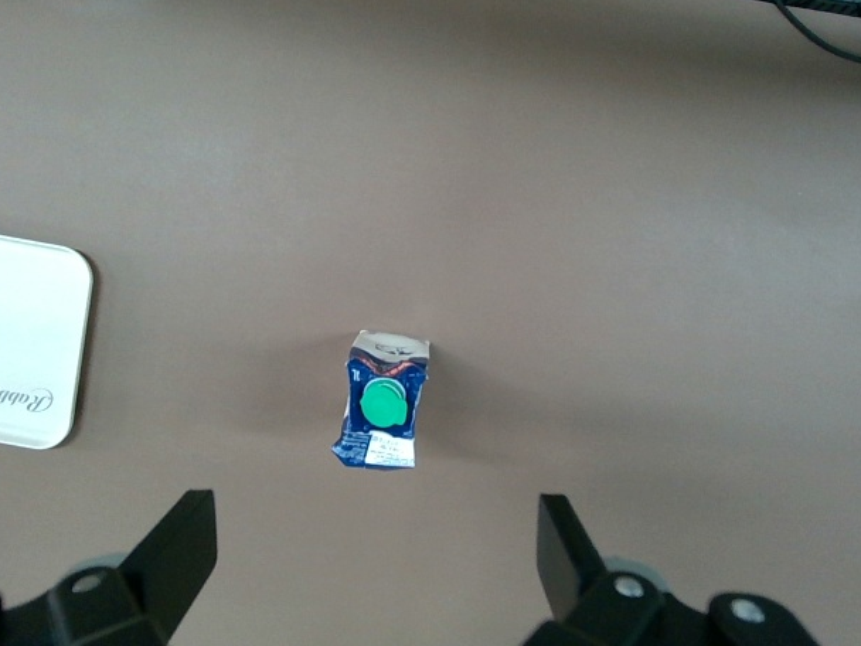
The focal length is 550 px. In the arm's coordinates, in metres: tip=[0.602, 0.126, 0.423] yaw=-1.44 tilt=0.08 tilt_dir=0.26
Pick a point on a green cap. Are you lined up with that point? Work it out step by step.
Green cap: at (384, 405)
Where the gripper would land: (404, 373)
Gap right in the image ≈ -0.014 m
Gap up in the image ≈ -0.021 m
Image right, in the arm's axes = (cos(yaw), sin(yaw)) = (cos(-1.44), sin(-1.44)) = (0.130, -0.991)
Image up, in the arm's axes = (-sin(yaw), cos(yaw)) = (0.991, 0.130)
Move = gap right · image right + gap up · image up = -0.014 · (0.130, -0.991) + (-0.021) · (0.991, 0.130) = (-0.023, 0.011) m
New position = tip + move = (0.602, 0.126) + (-0.023, 0.011) = (0.579, 0.137) m
Length of the move = √((-0.023)² + 0.011²) = 0.025 m
Lined up (within 0.02 m)? 0.025 ≥ 0.02, so no
